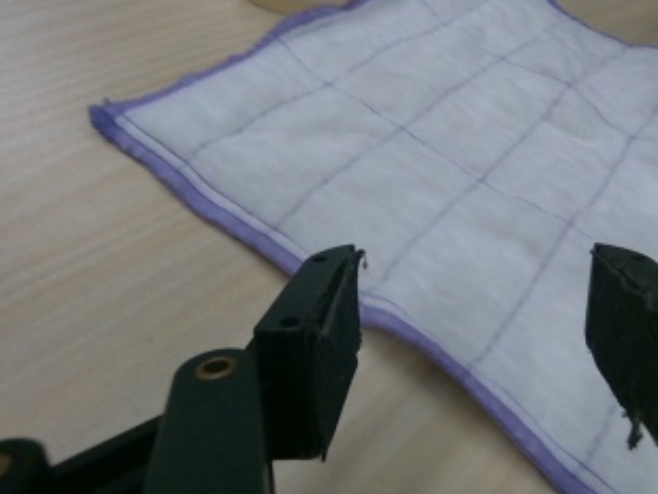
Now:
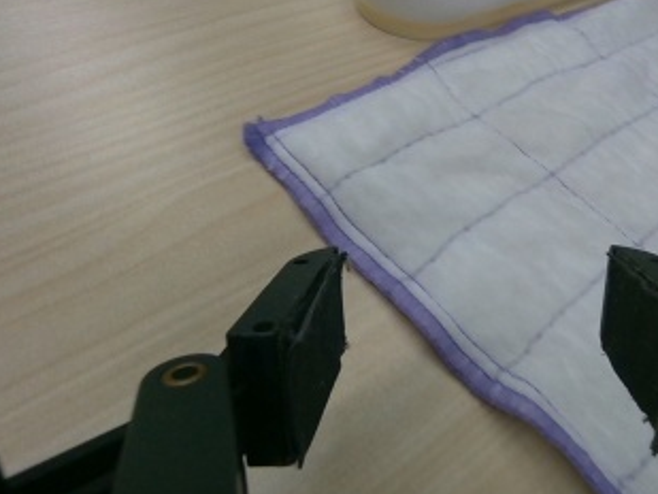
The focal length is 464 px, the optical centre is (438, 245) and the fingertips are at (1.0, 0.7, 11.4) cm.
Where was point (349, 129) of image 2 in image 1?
[202, 104]
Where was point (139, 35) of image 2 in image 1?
out of view
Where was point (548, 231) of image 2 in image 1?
[399, 175]
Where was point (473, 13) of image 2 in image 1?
out of view
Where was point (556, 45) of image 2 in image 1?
[401, 16]
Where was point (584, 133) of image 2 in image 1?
[429, 90]
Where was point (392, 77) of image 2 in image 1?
[244, 55]
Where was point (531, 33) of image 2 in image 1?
[377, 6]
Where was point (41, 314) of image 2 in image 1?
out of view
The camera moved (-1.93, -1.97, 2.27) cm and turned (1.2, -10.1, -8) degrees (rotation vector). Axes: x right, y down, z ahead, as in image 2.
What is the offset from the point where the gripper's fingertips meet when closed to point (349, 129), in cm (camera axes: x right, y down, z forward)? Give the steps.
Match in image 1: (202, 104)
Lens distortion: small
Corrected for the turn = (202, 104) rotated by (-1.2, 10.1, 8) degrees = (317, 100)
Parallax in x = 317 - 349 = -32 px
Pixels from centre = 317 - 438 = -121 px
Depth = (focal length * move right - pixels from centre * move ahead) / parallax = (464 * (-1.93) - (-121) * 2.27) / (-32) = (-895.52 - (-274.67)) / (-32) = -620.85 / (-32) = 19.4 cm
Right of the camera = (x - centre x) * depth / focal length = (349 - 438) * 19.4 / 464 = -3.7 cm
Down from the camera = (y - centre y) * depth / focal length = (129 - 245) * 19.4 / 464 = -4.8 cm
From the fingertips = (right, down, depth) - fingertips = (-3.7, -4.8, 19.4) - (1.0, 0.7, 11.4) = (-4.7, -5.5, 8.0) cm
Between the fingers? no
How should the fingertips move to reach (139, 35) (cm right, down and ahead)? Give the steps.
Match in image 1: out of view, so can't triangulate
Depth: about 20.8 cm
Right of the camera: about -13.6 cm
Down from the camera: about -9.5 cm
From the fingertips = (right, down, depth) - fingertips = (-13.6, -9.5, 20.8) - (1.0, 0.7, 11.4) = (-14.6, -10.2, 9.4) cm
Between the fingers? no
